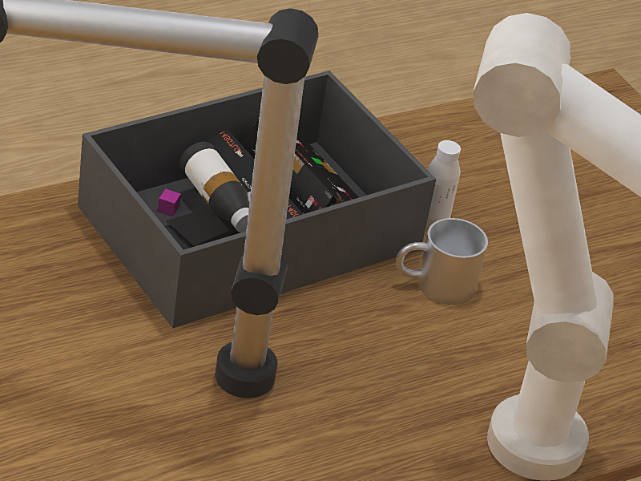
How far does the mug near x=448, y=260 sit from the spot at x=79, y=135? Measure in m.
Answer: Just about 1.55m.
Report the depth value at the spot at x=593, y=259. Measure in m.
Answer: That's 2.61m.
Say the depth of the bottle near x=444, y=180. Measure in m.
Answer: The depth is 2.56m.
Camera-to-block near x=169, y=202 range? Measure in m.
Answer: The depth is 2.54m.
